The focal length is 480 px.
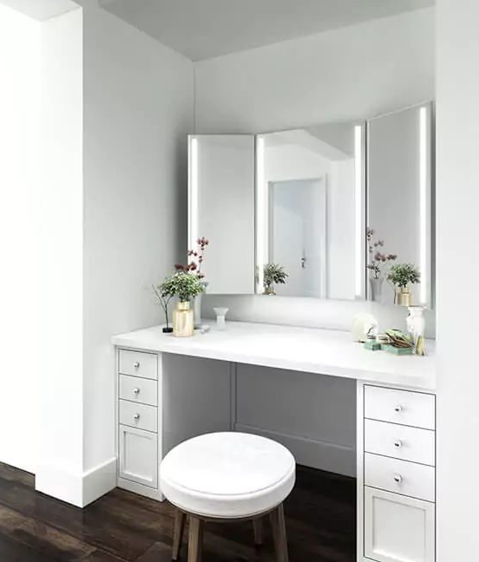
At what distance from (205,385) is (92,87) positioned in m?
1.62

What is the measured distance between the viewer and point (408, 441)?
1680 millimetres

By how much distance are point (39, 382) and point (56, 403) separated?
17 centimetres

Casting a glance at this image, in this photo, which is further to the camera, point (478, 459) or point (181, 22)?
point (181, 22)

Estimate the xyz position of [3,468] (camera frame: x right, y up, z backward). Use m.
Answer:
(-1.32, -1.05, -2.68)

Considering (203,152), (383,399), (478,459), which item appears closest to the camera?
(478,459)

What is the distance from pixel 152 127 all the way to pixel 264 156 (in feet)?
2.11

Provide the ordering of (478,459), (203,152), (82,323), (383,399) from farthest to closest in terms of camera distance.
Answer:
(203,152) → (82,323) → (383,399) → (478,459)

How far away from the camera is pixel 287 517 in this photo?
2185 mm

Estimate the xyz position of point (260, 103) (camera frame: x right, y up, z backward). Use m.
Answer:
(0.12, 1.01, -2.73)

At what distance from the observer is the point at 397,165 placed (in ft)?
7.42

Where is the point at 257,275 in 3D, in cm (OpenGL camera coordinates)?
(10, 3, -270)

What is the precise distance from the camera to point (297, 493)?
7.87 ft

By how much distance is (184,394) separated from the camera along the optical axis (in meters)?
2.47

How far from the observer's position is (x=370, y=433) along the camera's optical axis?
176 centimetres

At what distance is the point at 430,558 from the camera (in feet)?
5.44

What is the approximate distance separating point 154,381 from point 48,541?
0.78 m

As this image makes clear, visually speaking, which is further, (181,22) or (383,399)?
(181,22)

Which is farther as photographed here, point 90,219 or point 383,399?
point 90,219

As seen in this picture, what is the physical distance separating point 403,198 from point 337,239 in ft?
1.26

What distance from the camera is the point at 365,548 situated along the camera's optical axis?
1790mm

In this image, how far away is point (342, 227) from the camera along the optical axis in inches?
96.5

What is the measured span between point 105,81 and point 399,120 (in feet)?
4.69
